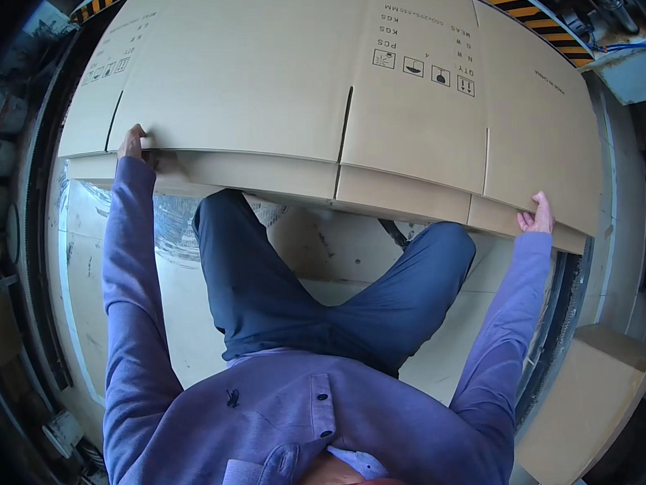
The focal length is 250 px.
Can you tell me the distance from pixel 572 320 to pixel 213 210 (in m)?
1.382

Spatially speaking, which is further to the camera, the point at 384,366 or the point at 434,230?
the point at 434,230

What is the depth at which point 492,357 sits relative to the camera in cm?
27.4

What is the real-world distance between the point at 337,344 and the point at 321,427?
0.264 m

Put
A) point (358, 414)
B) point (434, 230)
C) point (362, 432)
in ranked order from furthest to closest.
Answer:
1. point (434, 230)
2. point (358, 414)
3. point (362, 432)

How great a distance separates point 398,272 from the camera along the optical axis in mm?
506

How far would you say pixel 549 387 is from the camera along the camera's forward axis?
0.685 m

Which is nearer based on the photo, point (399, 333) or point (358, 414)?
point (358, 414)

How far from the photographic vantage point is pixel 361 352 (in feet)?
1.439

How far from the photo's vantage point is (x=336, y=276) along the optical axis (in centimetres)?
74.8

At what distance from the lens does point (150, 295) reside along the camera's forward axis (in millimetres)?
257

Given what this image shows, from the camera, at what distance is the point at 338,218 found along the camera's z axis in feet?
2.393

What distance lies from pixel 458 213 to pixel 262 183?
1.360ft

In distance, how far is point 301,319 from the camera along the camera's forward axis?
18.42 inches

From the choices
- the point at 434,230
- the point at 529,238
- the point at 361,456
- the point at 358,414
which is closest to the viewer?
the point at 361,456

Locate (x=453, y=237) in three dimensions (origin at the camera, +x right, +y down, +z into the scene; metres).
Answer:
(0.267, -0.011, 0.471)

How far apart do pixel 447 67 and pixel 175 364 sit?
4.011ft

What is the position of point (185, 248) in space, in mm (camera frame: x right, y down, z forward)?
(-442, 17, 722)

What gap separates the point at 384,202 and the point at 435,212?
0.116 meters

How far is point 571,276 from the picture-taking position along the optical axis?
26.01 inches

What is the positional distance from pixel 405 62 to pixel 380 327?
1.729 ft

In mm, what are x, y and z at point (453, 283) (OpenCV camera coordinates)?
(265, 84, 460)
